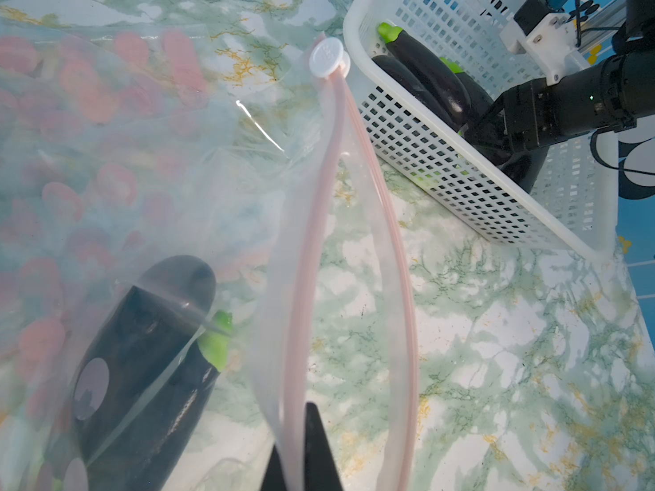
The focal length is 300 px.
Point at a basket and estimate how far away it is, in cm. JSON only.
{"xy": [570, 174], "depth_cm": 38.0}
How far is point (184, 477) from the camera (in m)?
0.22
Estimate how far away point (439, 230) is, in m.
0.37
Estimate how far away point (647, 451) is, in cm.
43.2
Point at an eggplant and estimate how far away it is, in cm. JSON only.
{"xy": [421, 61], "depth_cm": 36.6}
